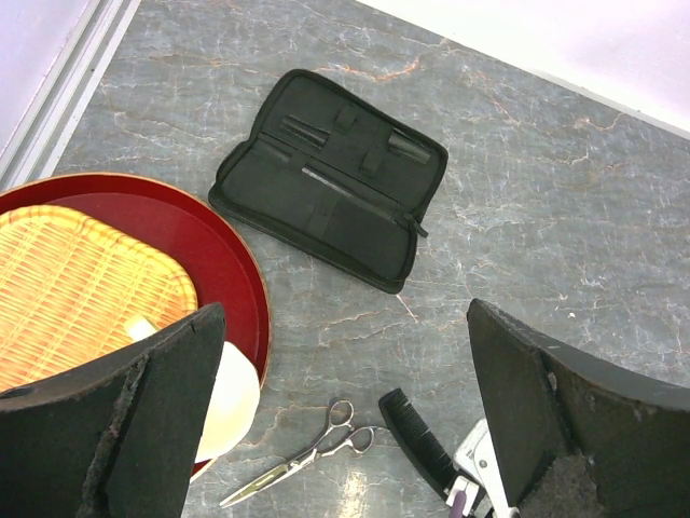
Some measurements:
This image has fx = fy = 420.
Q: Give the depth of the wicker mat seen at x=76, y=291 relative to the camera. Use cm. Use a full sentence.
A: The scene depth at the wicker mat seen at x=76, y=291 is 37.4 centimeters.
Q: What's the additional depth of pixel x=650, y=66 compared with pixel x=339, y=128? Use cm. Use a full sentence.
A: The depth gap between pixel x=339, y=128 and the farther pixel x=650, y=66 is 11.1 centimeters.
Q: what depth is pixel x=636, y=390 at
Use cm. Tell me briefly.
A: The camera sees pixel x=636, y=390 at a depth of 7.3 centimeters.
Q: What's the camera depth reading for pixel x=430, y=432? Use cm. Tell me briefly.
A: Along the camera's viewing axis, pixel x=430, y=432 is 43.8 centimeters out.
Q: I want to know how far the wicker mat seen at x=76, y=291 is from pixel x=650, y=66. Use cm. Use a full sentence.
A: The straight-line distance between the wicker mat seen at x=76, y=291 and pixel x=650, y=66 is 78.2 centimeters.
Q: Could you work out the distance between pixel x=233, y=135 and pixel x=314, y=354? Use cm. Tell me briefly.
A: The distance from pixel x=233, y=135 to pixel x=314, y=354 is 25.7 centimeters.
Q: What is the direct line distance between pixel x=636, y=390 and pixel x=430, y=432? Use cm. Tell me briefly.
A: The straight-line distance between pixel x=636, y=390 and pixel x=430, y=432 is 39.8 centimeters.
